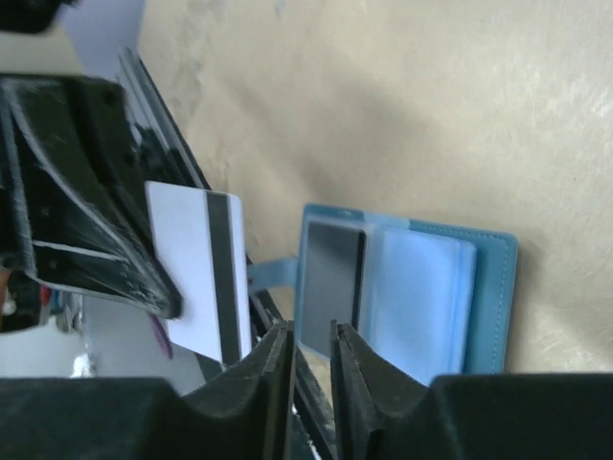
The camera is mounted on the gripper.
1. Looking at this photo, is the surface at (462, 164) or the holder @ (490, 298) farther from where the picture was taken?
the surface at (462, 164)
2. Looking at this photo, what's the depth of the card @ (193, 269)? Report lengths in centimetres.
19cm
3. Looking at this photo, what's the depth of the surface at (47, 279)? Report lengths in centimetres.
21cm
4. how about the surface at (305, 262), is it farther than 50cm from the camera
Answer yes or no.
no
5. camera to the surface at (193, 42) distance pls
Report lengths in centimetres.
46cm
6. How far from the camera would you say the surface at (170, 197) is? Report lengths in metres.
0.19m
